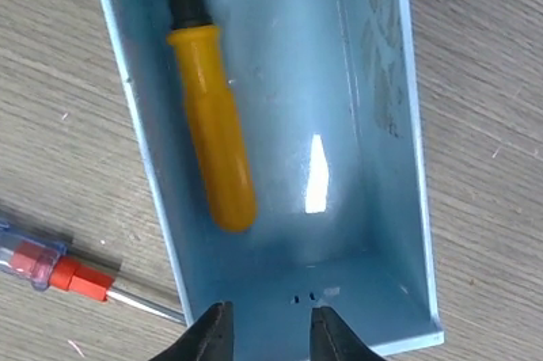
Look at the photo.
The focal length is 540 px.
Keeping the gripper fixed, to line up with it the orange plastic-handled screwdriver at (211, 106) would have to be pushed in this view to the right.
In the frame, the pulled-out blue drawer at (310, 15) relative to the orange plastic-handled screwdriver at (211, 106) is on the right.
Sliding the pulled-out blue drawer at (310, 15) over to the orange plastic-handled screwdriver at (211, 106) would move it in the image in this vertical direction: down.
